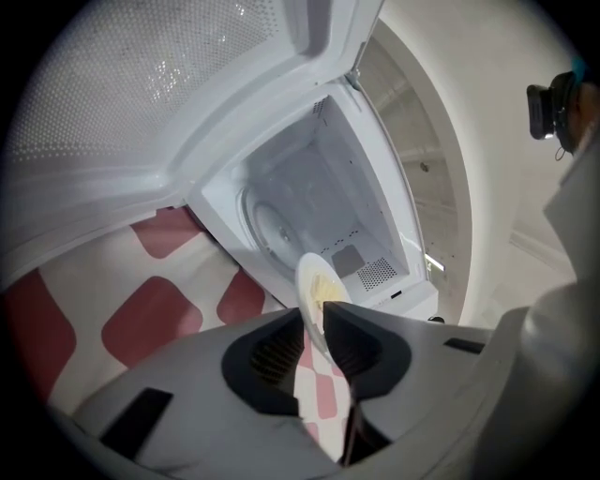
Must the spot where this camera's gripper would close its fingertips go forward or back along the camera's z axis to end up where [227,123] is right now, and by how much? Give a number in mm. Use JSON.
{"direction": "back", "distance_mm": 25}

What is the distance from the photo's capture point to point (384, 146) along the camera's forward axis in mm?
126

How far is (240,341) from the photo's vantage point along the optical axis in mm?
55

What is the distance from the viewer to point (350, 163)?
0.26m

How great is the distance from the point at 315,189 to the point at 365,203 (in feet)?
0.48

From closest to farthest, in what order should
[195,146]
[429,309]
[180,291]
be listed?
[195,146] < [180,291] < [429,309]

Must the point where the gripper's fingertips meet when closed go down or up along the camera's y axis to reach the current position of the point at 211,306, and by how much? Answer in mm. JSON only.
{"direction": "down", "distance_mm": 27}

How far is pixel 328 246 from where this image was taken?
1.490 feet

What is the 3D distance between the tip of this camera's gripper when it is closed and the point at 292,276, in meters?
0.14

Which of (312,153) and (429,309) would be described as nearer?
(429,309)

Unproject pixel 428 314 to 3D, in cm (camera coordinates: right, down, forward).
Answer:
(24.9, 16.0, 21.4)

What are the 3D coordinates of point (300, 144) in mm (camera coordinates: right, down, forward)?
(-16, -224, 308)

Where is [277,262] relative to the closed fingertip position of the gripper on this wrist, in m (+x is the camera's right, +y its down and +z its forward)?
(-0.056, -0.011, 0.112)

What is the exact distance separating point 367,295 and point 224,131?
0.982ft

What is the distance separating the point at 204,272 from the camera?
149mm

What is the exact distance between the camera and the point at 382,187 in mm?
146

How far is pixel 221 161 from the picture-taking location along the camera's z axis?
0.12 m

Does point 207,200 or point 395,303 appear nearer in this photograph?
point 207,200

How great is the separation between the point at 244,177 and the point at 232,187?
2.06 inches

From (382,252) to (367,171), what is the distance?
0.673ft

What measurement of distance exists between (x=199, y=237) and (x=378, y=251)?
338mm

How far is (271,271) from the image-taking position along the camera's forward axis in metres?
0.20

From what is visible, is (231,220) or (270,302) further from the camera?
(270,302)

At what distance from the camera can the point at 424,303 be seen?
0.20 metres

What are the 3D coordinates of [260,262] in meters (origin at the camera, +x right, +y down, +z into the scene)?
(-0.066, 0.036, 0.193)

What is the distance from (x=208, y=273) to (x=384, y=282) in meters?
0.28

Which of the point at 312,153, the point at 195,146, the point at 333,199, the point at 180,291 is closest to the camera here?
the point at 195,146
